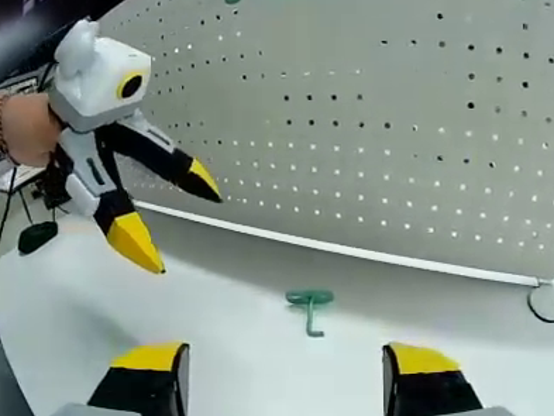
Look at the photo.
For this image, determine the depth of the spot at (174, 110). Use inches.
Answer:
15.1 in
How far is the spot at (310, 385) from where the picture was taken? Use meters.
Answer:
0.199 m
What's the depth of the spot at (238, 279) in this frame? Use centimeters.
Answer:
32.7 cm
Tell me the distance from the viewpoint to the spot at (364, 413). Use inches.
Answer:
6.6 in
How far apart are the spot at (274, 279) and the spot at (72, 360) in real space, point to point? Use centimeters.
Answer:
23.9 cm
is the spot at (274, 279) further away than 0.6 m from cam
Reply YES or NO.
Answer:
NO
